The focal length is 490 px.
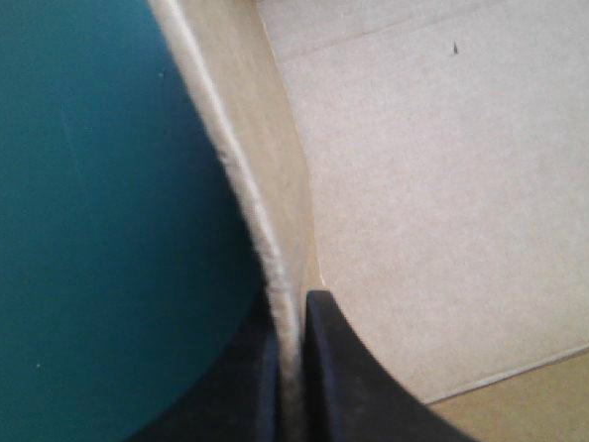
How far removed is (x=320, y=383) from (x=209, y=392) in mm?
19

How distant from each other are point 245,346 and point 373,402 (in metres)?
0.027

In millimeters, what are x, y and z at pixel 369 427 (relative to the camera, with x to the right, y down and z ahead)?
(10, 27, 66)

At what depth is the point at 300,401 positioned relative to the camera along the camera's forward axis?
0.320 ft

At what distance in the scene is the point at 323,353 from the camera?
88mm

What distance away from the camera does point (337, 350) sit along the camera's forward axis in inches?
3.49

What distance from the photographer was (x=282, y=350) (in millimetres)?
94

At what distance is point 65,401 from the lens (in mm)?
193

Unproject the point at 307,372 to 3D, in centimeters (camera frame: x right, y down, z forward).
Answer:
(0.3, 3.0, 10.0)

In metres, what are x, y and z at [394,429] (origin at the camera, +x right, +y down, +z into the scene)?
(0.013, 0.027, 0.066)

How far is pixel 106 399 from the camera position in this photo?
19.6 centimetres

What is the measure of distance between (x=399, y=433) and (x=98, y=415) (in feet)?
0.535

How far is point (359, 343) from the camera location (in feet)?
0.300

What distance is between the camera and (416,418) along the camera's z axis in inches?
2.71

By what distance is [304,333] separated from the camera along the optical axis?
10.6cm
